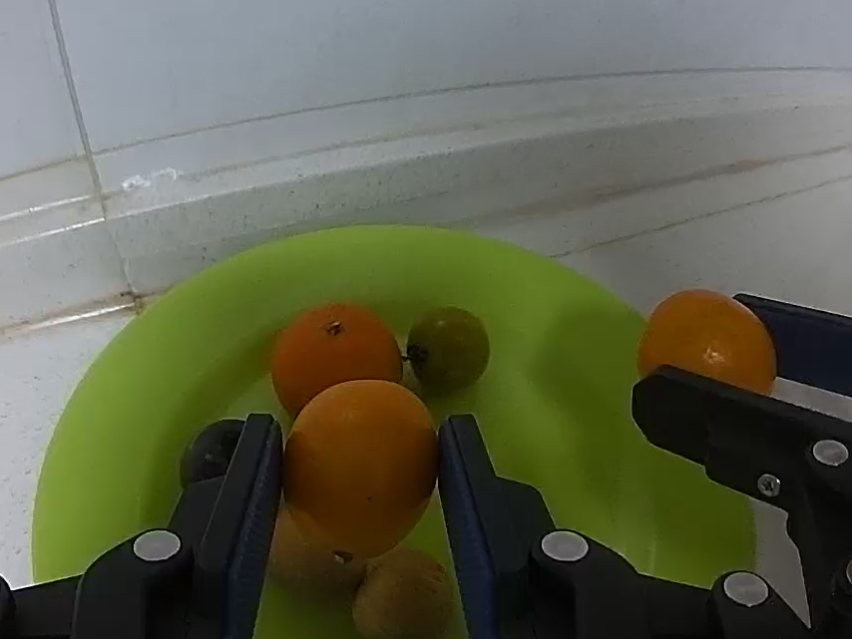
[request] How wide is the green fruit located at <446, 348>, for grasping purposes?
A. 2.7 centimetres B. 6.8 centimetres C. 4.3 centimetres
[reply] A.
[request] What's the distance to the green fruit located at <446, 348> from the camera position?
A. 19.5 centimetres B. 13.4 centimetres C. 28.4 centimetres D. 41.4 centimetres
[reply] A.
